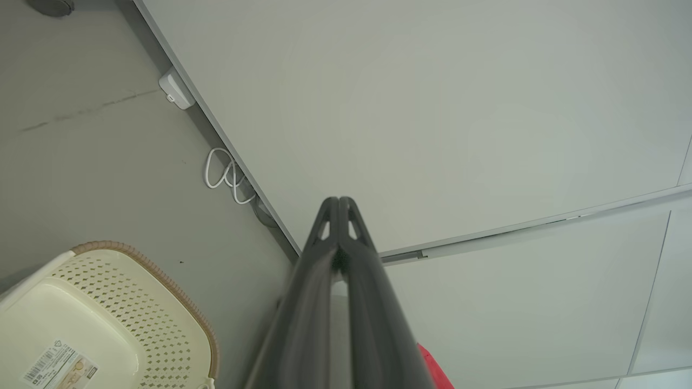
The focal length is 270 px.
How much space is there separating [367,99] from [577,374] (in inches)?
63.57

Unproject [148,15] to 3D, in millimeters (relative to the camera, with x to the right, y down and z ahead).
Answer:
(-461, -400, 596)

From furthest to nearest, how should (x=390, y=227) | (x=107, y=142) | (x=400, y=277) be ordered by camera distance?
(x=400, y=277) > (x=390, y=227) > (x=107, y=142)

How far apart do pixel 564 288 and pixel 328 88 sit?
106.3 cm

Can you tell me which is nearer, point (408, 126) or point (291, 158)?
point (408, 126)

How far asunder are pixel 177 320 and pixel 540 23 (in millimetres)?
897

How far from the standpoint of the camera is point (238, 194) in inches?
33.50

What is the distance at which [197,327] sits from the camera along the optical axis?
0.428 meters

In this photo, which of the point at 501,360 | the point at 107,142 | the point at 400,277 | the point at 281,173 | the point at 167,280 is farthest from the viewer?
the point at 501,360

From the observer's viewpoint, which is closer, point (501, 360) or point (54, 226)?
point (54, 226)

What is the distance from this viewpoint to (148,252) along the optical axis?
52.7 centimetres

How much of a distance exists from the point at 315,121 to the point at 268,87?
0.142 m

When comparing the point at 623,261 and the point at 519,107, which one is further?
the point at 623,261

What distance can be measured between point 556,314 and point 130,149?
1464mm

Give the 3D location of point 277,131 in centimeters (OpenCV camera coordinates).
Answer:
(-18.7, -14.9, 72.6)

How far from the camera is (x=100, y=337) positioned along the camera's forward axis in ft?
1.311

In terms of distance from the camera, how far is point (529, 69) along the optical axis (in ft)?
1.928

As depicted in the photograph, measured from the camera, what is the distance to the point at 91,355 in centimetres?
38.1

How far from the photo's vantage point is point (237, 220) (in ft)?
2.667

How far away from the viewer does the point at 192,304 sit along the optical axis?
1.364ft

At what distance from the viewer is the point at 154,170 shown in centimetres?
59.1

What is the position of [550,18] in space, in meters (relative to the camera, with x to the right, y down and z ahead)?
(0.431, -0.353, 0.532)

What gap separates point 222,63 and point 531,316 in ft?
4.484
